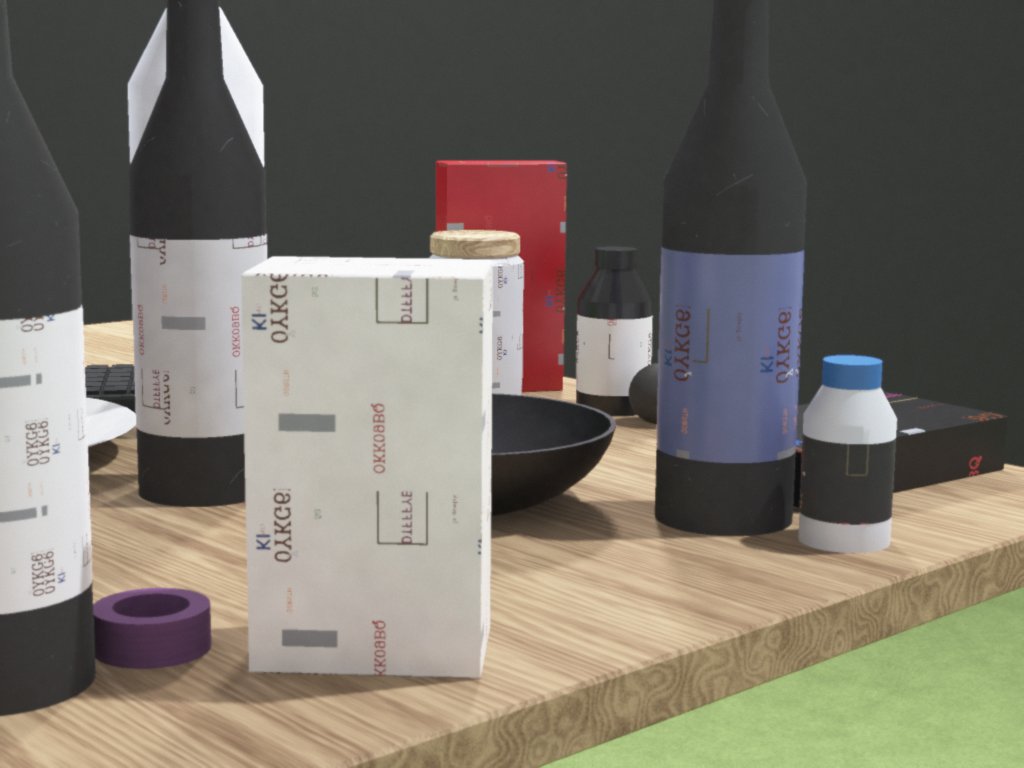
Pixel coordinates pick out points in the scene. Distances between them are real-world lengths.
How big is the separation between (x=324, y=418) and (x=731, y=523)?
30.3cm

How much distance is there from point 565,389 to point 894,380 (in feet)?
8.86

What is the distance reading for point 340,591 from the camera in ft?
2.15

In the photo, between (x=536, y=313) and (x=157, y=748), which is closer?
(x=157, y=748)

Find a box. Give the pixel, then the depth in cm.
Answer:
[368, 465], 64.5 cm

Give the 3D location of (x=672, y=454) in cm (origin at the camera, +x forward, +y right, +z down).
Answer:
(88.0, 8.6, 3.8)

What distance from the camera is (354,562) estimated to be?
652mm

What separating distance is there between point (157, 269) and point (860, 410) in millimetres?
385

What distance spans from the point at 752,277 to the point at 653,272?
279.7 centimetres

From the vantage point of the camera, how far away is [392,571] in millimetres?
652

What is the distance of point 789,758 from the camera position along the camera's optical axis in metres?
2.69

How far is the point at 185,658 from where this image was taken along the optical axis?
67.3 centimetres

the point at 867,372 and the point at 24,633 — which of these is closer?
the point at 24,633

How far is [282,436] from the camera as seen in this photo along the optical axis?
644 mm

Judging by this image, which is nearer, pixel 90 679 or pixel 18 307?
pixel 18 307

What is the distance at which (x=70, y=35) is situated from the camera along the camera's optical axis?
320.9 centimetres

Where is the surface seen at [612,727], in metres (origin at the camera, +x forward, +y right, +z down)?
(0.671, 0.041, 0.141)

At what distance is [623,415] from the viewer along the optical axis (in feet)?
3.87
